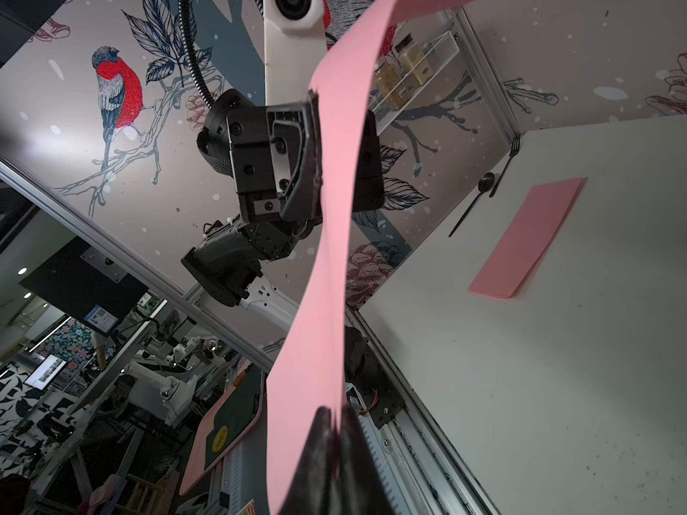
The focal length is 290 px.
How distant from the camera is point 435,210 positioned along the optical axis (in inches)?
37.70

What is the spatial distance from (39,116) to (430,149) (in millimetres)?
980

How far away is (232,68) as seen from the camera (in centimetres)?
69.5

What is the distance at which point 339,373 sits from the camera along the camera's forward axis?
0.092 meters

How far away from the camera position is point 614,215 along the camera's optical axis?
53.1 centimetres

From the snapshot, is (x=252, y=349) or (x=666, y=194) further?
(x=252, y=349)

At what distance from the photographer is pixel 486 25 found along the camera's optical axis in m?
0.769

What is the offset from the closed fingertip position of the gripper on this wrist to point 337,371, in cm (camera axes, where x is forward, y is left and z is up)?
(-0.3, -0.2, 1.6)

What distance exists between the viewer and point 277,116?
0.162 m

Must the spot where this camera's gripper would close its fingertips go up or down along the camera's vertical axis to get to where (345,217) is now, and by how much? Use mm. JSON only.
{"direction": "up", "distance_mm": 60}

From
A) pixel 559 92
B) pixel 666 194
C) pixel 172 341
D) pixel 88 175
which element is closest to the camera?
pixel 666 194

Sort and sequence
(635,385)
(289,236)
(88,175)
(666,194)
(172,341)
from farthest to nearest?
(172,341) > (88,175) > (666,194) > (635,385) > (289,236)

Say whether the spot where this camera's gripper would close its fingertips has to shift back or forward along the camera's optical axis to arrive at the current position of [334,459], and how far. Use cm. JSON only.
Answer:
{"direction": "back", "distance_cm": 2.1}

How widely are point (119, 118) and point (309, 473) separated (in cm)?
85.1

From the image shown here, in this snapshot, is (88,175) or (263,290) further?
(88,175)

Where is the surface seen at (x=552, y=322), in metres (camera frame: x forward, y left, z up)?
(0.485, -0.337, -0.099)

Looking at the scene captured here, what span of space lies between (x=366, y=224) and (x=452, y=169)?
0.320 meters

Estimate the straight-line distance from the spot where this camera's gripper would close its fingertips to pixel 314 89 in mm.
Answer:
132

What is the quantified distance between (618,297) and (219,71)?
0.889 metres

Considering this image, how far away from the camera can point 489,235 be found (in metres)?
0.705

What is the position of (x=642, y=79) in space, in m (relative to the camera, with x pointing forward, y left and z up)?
(0.609, -0.604, 0.337)

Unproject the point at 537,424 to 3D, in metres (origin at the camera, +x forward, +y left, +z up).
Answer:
(0.410, -0.265, -0.214)

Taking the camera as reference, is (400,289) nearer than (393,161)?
Yes

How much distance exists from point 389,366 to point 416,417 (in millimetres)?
131

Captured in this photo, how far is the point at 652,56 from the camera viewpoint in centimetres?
57.3

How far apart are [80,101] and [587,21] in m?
1.098

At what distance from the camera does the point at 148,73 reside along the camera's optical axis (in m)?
0.647
